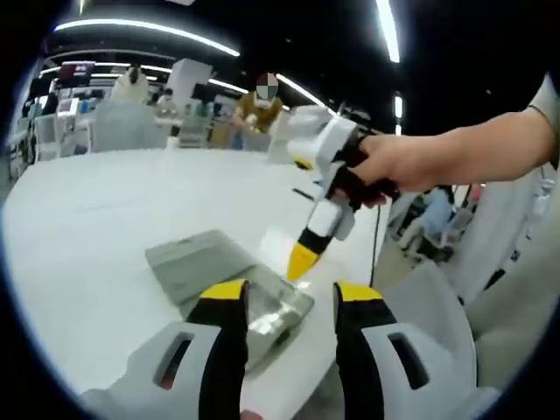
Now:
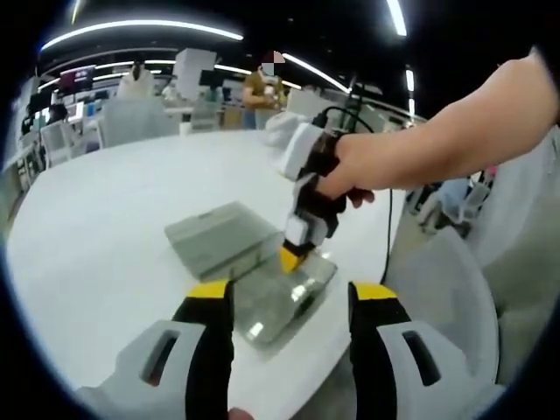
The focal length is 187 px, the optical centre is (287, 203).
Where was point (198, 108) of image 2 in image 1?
[188, 122]
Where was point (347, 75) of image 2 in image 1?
[337, 100]
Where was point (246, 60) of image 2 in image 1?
[240, 78]
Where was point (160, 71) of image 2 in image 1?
[156, 78]
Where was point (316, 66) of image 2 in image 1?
[307, 89]
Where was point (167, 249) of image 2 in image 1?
[146, 272]
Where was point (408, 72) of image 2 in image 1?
[397, 98]
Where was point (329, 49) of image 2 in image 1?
[322, 74]
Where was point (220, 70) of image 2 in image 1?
[213, 85]
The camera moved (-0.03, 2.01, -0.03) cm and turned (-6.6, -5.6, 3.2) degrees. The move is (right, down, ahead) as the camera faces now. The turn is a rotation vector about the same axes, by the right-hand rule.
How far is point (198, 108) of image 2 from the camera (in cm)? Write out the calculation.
Same point in image 1: (188, 122)
Lens distortion: too large to triangulate
Depth by eye ~ 241.8 cm
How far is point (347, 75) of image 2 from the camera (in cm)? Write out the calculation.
Same point in image 1: (337, 100)
Lens distortion: too large to triangulate
Depth by eye ~ 372.0 cm
